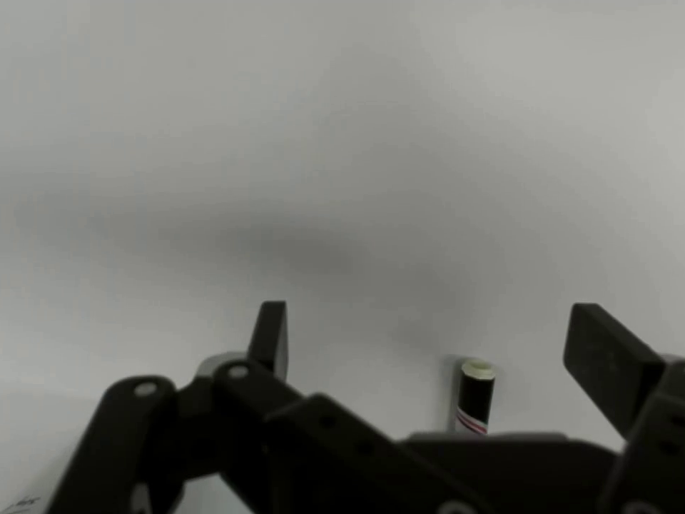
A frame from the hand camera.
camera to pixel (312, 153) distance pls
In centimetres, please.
About 23.8 cm.
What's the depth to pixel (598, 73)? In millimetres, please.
About 233 mm.
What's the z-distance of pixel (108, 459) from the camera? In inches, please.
About 3.5 in.
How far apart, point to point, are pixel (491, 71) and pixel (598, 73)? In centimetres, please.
About 4.7 cm.
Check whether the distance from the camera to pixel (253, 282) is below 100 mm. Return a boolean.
False
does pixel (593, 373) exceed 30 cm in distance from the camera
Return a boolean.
False
